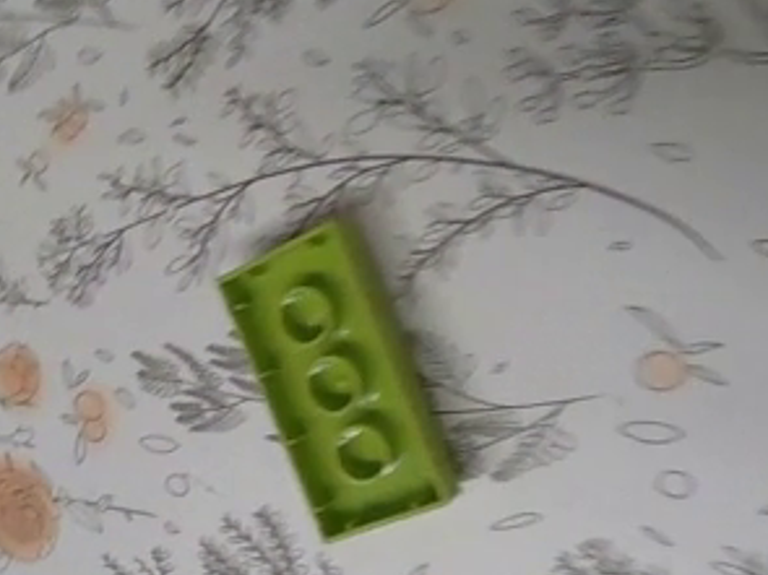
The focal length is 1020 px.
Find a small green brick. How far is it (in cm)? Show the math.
Position in the image: (318, 329)
Edge pixels: (284, 246), (396, 518)
Apparent size = sqrt((396 - 284)**2 + (518 - 246)**2) = 294 px
True size ~ 6.4 cm
Distance from the camera = focal length * true size / apparent size = 1020 * 6.4 / 294 = 22.2 cm
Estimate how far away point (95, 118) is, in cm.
25.2
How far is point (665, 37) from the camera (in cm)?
18.8
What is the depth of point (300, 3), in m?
0.221
